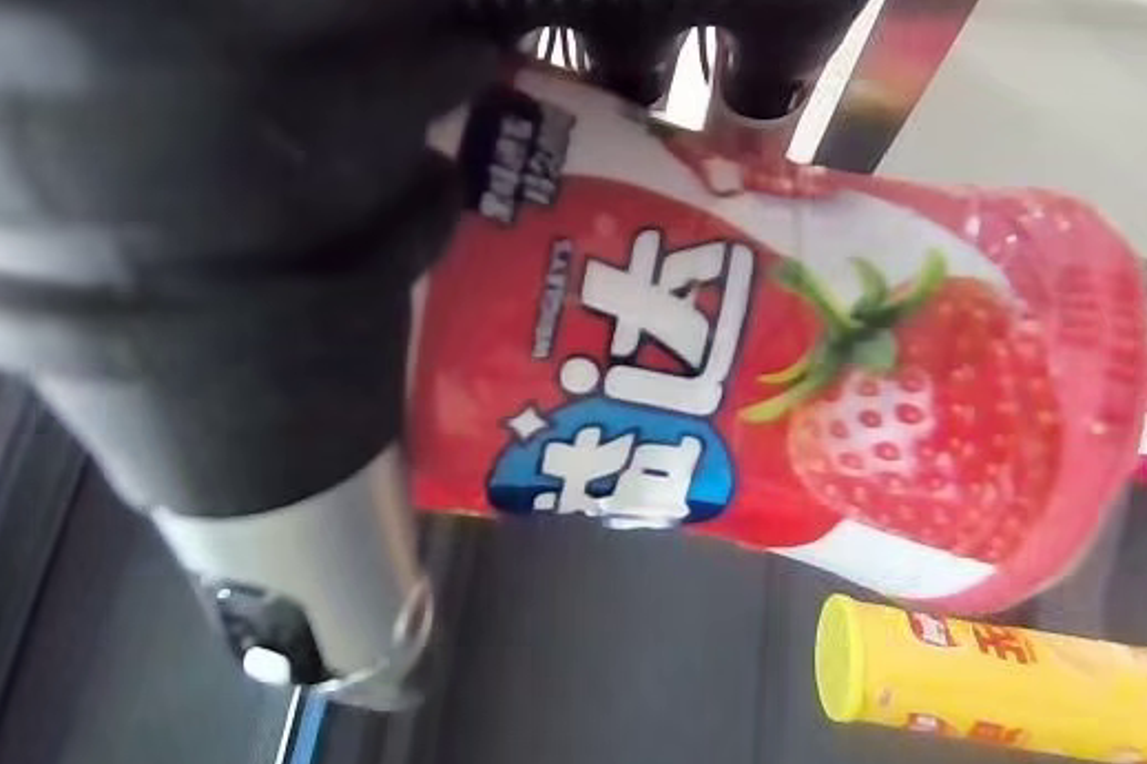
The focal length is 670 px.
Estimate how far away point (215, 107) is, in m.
0.043
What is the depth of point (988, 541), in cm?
9.0
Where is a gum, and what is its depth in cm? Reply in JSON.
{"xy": [773, 393], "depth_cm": 8.6}
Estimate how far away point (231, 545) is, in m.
0.067
